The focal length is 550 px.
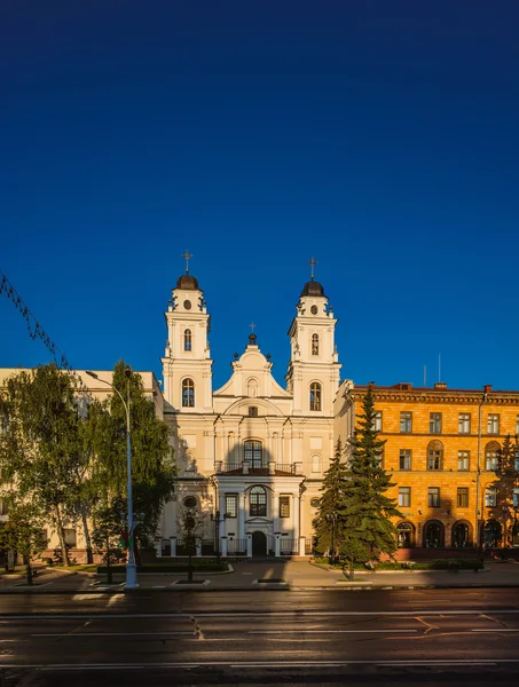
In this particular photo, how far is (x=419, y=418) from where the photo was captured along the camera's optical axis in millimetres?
49594

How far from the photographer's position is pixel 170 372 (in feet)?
189

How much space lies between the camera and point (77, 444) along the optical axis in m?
39.3

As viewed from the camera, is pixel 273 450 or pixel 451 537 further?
pixel 273 450

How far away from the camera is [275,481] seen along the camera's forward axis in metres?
52.0

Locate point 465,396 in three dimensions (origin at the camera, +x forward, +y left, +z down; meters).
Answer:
(49.78, -18.69, 4.83)

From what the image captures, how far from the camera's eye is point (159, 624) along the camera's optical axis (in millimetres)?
19188

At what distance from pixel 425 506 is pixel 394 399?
9.69 m

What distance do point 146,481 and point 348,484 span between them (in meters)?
14.3

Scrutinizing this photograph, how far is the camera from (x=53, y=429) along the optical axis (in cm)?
3981

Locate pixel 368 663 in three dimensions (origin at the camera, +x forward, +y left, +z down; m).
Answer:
(14.35, -2.84, 8.37)

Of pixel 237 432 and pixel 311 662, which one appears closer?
pixel 311 662

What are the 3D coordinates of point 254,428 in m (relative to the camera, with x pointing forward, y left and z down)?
(58.66, 0.49, 9.11)

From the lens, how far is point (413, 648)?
15.8 meters

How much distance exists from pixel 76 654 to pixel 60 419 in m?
26.2

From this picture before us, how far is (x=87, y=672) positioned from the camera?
13828 millimetres

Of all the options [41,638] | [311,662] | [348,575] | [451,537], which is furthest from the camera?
[451,537]

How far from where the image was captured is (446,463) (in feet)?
161

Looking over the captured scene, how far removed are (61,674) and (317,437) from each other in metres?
46.3

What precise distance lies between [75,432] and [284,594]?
20644 millimetres

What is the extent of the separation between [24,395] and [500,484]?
4035cm

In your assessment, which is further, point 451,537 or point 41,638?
point 451,537

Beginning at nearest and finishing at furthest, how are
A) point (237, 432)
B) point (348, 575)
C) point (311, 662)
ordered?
point (311, 662) < point (348, 575) < point (237, 432)
